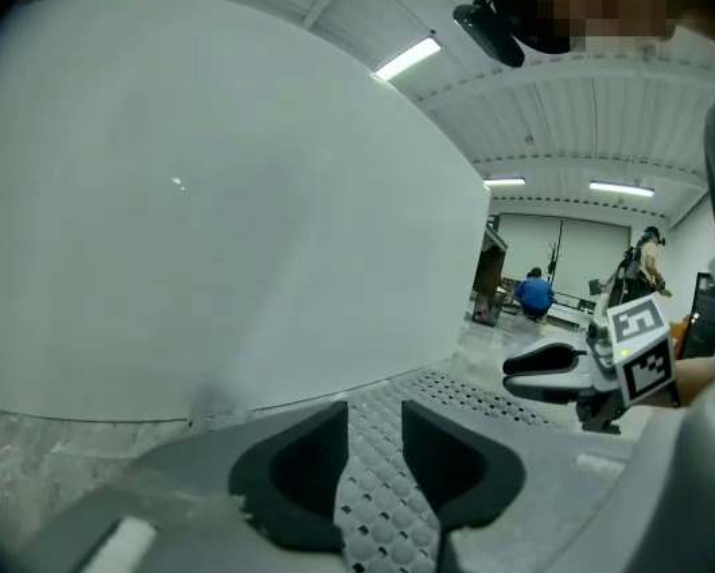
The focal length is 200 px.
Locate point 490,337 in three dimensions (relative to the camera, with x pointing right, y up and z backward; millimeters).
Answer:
(732, -275, -976)

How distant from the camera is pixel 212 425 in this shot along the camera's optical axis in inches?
8.08

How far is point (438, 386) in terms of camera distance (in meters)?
0.39

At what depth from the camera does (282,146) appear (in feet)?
0.69

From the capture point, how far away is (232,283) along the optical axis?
0.706 feet

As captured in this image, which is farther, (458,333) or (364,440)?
(458,333)

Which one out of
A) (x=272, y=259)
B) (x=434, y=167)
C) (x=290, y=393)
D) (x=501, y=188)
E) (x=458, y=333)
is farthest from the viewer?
(x=501, y=188)

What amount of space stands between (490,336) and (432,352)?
71.7 centimetres

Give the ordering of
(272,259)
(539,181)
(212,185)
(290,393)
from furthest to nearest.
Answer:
1. (539,181)
2. (290,393)
3. (272,259)
4. (212,185)

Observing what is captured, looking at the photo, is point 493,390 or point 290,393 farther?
point 493,390

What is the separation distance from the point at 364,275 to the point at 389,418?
23.7 cm

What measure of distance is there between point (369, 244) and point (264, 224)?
15.8 centimetres

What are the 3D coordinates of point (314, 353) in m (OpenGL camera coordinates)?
(-0.066, -0.102, -0.299)

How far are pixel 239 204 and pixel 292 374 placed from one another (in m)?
0.24

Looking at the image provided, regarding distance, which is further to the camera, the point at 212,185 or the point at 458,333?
the point at 458,333

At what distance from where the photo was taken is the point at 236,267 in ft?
0.70

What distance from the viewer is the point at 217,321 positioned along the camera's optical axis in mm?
211

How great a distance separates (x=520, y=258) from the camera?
12.215ft

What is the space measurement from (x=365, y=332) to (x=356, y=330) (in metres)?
0.02

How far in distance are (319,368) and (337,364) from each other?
3.4cm

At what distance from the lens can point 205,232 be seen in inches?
7.42

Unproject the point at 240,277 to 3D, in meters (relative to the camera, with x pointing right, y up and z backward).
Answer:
(-0.134, 0.012, -0.219)

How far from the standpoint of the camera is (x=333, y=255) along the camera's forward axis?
285mm
